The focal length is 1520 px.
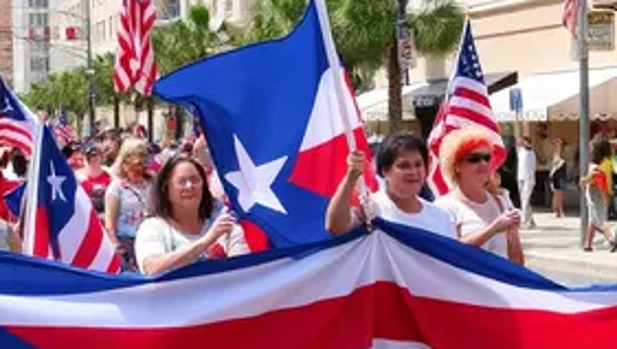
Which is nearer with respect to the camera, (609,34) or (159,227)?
(159,227)

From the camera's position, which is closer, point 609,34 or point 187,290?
point 187,290

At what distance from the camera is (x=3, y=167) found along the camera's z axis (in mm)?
17327

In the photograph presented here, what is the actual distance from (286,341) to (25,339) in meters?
1.09

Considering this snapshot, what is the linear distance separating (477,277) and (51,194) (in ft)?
9.39

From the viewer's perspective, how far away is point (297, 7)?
40.3 meters

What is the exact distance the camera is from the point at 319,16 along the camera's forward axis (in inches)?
269

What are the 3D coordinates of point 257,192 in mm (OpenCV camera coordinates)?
(-230, 80, 6912)

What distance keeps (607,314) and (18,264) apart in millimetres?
2550

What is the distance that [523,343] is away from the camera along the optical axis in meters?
6.65

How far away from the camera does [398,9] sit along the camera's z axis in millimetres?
28468

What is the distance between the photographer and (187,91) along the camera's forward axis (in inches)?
267

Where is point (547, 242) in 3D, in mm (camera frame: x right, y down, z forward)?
(3819, 1086, 24272)

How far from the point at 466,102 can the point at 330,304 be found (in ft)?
22.6

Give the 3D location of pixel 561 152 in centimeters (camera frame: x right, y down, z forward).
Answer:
(523, -46, 3153)

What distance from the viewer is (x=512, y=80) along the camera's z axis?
35044 mm

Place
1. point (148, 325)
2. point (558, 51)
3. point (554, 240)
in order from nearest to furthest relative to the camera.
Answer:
point (148, 325)
point (554, 240)
point (558, 51)

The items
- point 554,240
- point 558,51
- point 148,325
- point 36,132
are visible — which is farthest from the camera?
point 558,51

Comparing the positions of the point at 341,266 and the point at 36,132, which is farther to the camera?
the point at 36,132

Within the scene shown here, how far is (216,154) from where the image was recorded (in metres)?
6.83

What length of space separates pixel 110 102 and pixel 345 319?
235 ft

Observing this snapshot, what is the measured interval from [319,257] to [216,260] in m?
0.44

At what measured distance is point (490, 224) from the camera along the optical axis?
23.3ft
